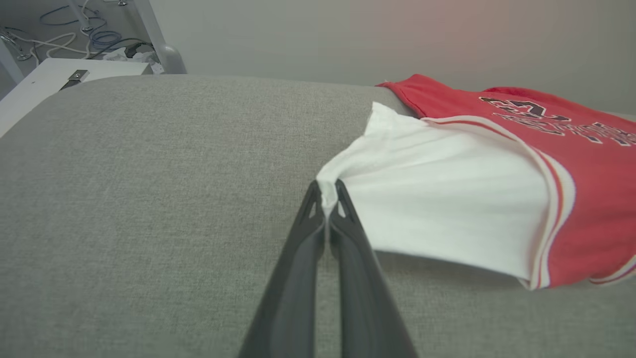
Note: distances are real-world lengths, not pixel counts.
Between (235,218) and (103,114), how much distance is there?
18.1 cm

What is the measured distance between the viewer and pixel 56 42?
2.864 ft

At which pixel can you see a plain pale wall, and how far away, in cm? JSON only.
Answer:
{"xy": [398, 34], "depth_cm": 44.6}

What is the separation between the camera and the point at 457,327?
5.65 inches

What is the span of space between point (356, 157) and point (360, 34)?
15.83 inches

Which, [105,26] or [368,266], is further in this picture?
[105,26]

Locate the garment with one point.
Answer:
(596, 208)

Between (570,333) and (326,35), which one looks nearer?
(570,333)

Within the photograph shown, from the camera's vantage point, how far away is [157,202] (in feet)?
0.567

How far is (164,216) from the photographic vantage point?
16.7 centimetres

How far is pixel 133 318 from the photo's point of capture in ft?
0.431

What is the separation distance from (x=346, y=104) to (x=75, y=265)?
0.838 feet

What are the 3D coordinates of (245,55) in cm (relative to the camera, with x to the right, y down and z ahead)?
(-14.8, -23.8, 49.9)

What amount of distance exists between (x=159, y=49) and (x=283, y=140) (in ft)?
1.532

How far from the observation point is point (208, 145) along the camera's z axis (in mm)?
207

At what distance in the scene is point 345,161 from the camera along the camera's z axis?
13.5cm

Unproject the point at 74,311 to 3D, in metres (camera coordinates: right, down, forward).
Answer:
(-0.139, 0.081, 0.130)

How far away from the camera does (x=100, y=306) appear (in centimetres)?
13.3

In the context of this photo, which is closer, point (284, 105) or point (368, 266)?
point (368, 266)
